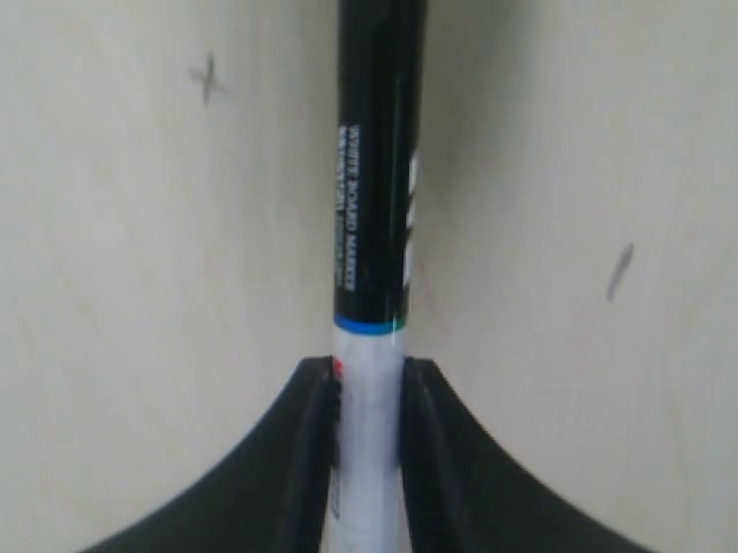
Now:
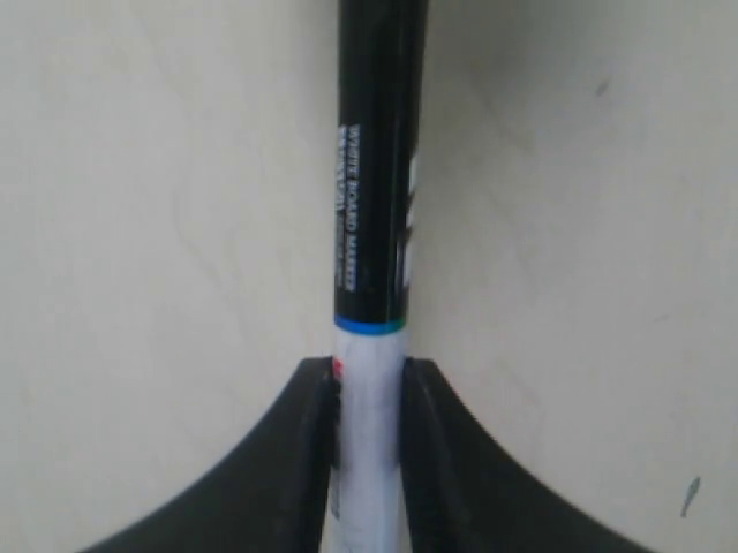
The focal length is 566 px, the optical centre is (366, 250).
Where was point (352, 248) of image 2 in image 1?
moved
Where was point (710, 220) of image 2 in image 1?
out of view
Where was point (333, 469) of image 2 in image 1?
on the gripper
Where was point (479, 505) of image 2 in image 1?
on the gripper
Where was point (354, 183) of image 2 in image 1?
moved
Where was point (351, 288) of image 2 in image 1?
moved
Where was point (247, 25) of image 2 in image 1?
out of view
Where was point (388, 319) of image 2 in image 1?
moved
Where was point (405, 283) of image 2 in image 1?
moved
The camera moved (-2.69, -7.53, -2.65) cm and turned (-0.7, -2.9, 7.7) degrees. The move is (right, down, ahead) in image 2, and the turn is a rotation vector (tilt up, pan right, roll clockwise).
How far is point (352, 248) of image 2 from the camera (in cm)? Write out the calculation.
Match in image 1: it moved, so can't triangulate
Estimated depth ≈ 9.5 cm
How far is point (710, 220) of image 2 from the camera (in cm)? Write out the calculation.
Match in image 1: out of view, so can't triangulate
Estimated depth ≈ 13.4 cm
